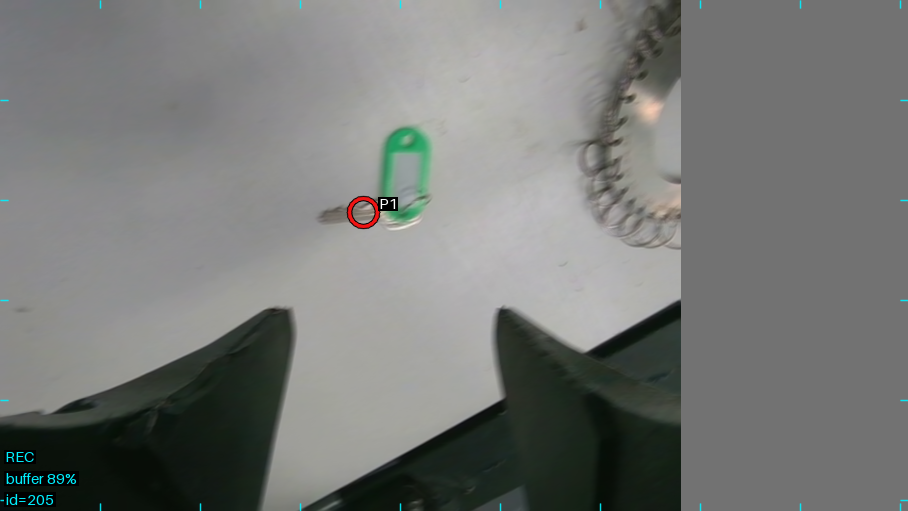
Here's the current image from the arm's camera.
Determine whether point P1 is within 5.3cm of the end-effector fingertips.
no
